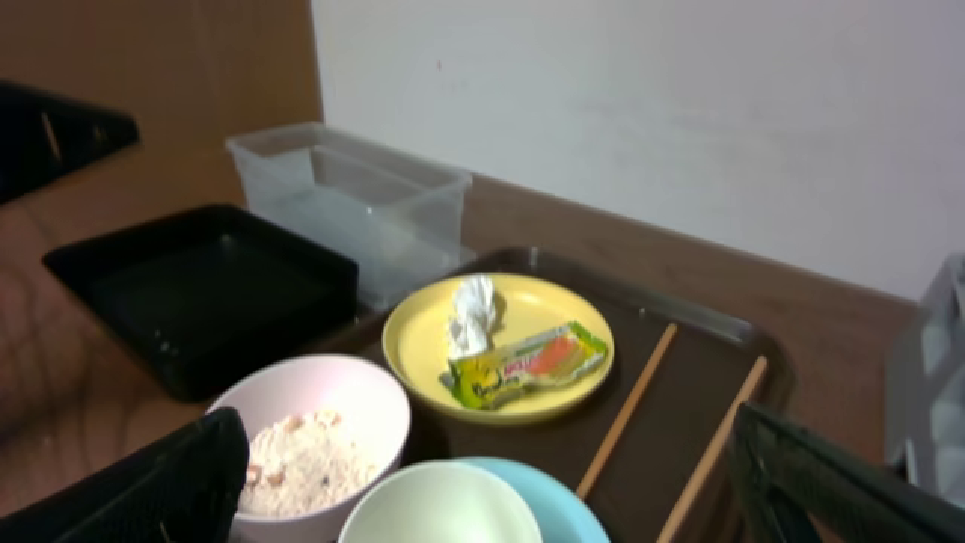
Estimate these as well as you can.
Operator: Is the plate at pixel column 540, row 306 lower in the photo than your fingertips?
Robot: No.
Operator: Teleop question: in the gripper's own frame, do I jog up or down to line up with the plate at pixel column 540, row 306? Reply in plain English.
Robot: To aim directly at the plate at pixel column 540, row 306, the end effector must shift, in its own frame, down.
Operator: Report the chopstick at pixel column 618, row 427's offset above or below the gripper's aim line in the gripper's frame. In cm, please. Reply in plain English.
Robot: The up/down move of the end effector in its own frame that lines it up with the chopstick at pixel column 618, row 427 is 16.6 cm down.
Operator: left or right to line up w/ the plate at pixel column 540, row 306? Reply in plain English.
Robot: Relative to my fingers, the plate at pixel column 540, row 306 is on my right.
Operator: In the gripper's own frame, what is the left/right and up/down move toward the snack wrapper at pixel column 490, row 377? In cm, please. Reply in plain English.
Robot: To center the snack wrapper at pixel column 490, row 377 on the tool axis, the gripper moves 0.8 cm right and 15.1 cm down.
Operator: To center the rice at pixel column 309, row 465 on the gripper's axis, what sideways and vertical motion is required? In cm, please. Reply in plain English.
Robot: Aligning the claw with the rice at pixel column 309, row 465 in the gripper's frame takes 10.0 cm left and 15.3 cm down.
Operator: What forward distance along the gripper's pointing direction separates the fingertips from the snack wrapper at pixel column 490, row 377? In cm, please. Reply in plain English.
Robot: The approach depth from the fingertips to the snack wrapper at pixel column 490, row 377 is about 22.4 cm.
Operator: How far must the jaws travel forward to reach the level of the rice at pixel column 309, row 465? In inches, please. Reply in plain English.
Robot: For the fingertips to be even with the rice at pixel column 309, row 465, the arm must advance 5.5 in.
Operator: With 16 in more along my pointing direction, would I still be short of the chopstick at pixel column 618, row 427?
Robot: No
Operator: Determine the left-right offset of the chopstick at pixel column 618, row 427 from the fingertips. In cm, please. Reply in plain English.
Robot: The left/right gap between the gripper fingers and the chopstick at pixel column 618, row 427 measures 9.5 cm right.
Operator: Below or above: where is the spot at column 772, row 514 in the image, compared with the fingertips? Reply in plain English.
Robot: In the image, the spot at column 772, row 514 is below the fingertips.
